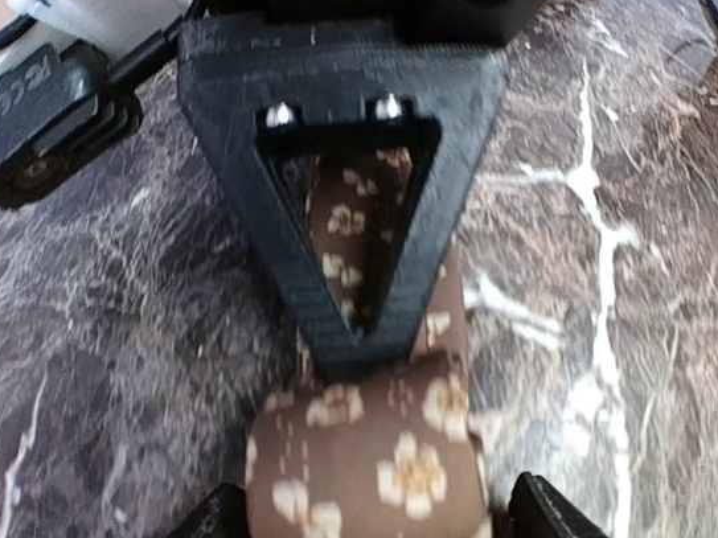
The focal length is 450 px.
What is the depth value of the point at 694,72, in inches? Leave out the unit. 8.7
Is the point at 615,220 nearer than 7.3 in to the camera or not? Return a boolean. true
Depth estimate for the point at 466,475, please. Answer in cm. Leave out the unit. 6.3
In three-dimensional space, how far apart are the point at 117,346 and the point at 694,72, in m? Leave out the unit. 0.342
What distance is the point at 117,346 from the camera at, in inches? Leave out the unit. 4.7
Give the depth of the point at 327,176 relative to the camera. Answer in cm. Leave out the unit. 14.2
